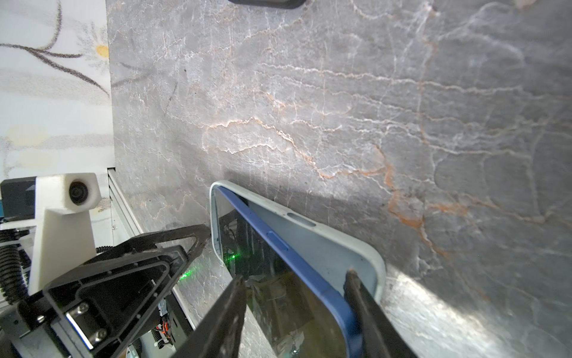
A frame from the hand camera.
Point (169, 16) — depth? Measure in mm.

206 mm

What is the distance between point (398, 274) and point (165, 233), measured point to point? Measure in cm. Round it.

22 cm

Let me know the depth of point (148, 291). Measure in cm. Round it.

17 cm

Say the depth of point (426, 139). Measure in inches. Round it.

3 in

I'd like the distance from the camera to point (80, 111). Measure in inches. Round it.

15 in

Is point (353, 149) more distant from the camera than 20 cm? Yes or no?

no

